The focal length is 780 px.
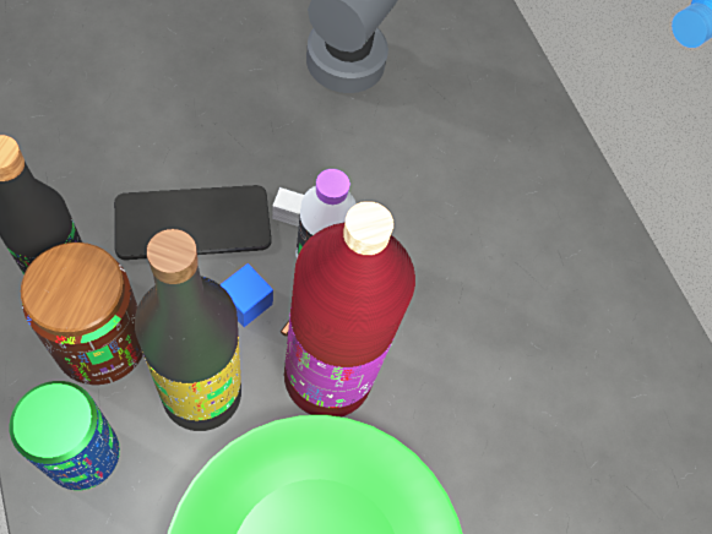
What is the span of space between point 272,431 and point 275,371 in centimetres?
6.7

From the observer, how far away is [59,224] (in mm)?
653

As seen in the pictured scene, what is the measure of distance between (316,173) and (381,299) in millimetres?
367

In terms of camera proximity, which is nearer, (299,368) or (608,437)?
(299,368)

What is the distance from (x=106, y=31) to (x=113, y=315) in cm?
44.0

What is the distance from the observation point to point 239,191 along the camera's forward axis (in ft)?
2.76

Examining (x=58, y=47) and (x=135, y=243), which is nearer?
(x=135, y=243)

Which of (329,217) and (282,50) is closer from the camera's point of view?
(329,217)

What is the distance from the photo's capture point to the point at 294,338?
62.5cm

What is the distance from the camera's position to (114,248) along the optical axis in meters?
0.80

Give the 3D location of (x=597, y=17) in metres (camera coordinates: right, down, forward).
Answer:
(0.623, -0.644, 2.025)

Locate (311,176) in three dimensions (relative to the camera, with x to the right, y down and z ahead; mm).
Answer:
(-49, -100, 869)

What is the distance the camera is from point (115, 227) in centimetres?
80.5

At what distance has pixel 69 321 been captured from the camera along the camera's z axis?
2.038 ft

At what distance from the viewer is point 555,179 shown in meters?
0.91

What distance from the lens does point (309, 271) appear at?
54.1cm

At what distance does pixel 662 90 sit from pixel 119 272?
167.0 centimetres
